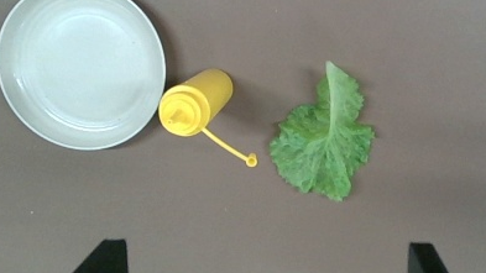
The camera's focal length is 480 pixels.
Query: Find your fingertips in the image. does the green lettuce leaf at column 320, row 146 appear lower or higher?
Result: In the image, the green lettuce leaf at column 320, row 146 appears higher than the fingertips.
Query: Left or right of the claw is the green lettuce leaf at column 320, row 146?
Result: Looks like right.
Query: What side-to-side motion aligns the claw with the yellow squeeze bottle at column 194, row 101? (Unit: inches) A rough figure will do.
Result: 3 in left.
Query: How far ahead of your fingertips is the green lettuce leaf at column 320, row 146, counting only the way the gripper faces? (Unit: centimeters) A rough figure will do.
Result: I'd say 39 cm.
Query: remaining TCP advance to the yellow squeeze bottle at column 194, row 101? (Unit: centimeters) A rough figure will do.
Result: About 27 cm, forward only.
